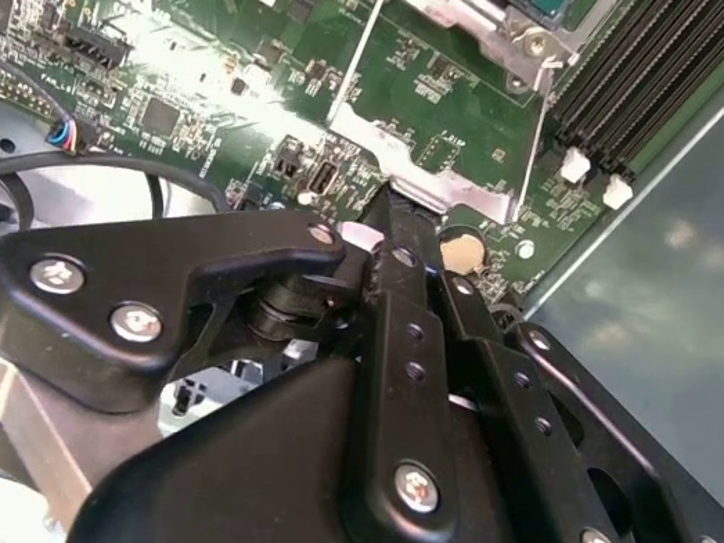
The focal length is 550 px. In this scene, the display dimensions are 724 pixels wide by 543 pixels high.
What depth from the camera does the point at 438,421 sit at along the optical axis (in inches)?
2.96

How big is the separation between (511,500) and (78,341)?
0.196ft

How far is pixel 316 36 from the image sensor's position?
175mm

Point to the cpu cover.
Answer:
[404,155]

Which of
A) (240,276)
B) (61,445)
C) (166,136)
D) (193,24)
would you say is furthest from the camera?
(166,136)

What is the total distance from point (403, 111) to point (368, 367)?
0.129 metres

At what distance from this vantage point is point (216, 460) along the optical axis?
6.2 cm

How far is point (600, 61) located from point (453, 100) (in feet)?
0.163

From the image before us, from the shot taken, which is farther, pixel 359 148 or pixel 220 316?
pixel 359 148

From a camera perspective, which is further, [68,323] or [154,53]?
[154,53]

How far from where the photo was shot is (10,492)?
0.574 feet

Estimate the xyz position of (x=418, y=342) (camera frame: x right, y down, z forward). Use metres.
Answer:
(0.009, 0.012, 0.090)

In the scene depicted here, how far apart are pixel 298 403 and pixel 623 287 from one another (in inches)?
6.20

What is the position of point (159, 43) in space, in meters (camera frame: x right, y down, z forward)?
(-0.066, -0.074, 0.175)

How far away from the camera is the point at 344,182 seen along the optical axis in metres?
0.205

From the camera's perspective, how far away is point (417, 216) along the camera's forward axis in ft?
0.508

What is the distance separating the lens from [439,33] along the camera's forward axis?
175 millimetres

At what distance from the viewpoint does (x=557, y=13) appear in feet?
0.548
